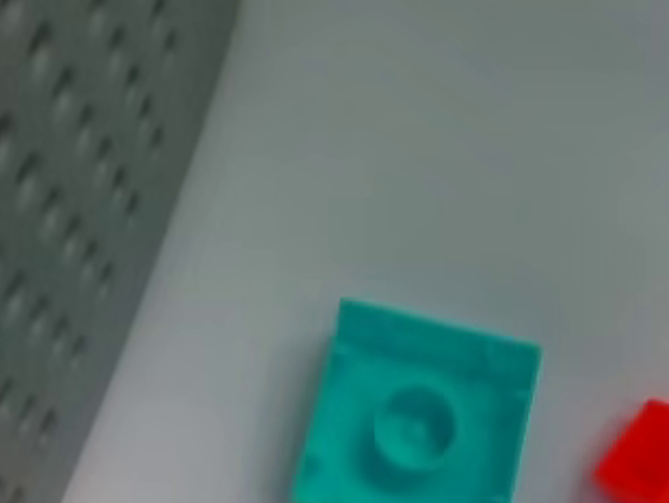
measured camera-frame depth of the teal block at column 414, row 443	202 millimetres
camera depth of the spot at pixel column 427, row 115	223 millimetres
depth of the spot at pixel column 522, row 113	223 millimetres
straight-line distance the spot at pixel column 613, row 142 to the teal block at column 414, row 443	62 millimetres
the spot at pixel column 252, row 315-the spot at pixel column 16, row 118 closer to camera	The spot at pixel column 16, row 118
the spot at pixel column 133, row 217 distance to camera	183 millimetres
